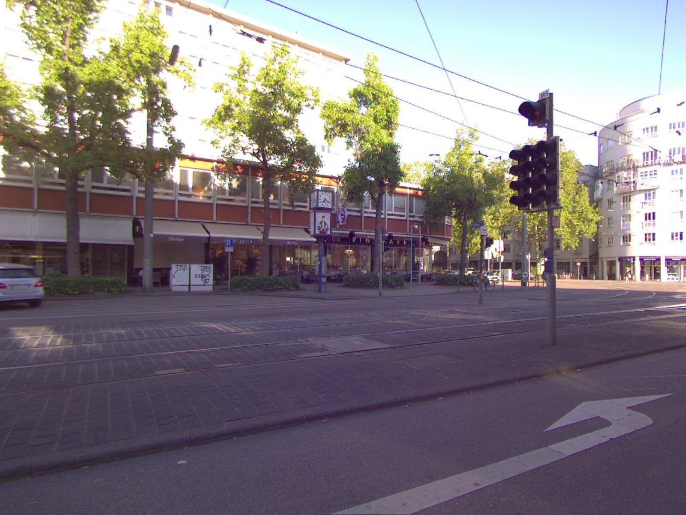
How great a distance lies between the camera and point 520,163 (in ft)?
23.9

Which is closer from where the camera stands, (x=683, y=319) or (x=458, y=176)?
(x=683, y=319)

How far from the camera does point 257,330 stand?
861cm

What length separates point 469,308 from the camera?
13193 mm

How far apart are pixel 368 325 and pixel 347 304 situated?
638cm

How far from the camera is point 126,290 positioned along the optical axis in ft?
68.6

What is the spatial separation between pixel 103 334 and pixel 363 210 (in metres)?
26.6

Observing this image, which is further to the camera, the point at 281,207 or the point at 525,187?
the point at 281,207

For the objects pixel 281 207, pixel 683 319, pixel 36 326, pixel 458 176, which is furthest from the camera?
pixel 458 176

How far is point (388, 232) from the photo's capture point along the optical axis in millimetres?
37080

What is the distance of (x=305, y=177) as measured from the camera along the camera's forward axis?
2580 cm

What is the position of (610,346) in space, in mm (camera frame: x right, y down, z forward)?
(4494, 1432, 6807)

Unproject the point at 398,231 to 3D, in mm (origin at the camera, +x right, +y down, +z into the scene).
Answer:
(4691, -2067, 35289)

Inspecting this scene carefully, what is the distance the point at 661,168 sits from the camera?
5539 centimetres

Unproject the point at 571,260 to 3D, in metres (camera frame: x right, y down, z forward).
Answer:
(42.82, 0.61, 76.37)

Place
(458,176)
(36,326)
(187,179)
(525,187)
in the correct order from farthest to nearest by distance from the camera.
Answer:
(458,176) > (187,179) > (36,326) > (525,187)

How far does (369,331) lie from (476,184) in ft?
93.3

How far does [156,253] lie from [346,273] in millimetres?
12191

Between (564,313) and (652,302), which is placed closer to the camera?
(564,313)

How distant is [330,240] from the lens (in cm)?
3392

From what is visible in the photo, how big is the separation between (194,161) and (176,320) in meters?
19.0

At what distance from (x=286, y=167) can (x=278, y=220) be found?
486cm

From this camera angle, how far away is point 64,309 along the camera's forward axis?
14.9 meters
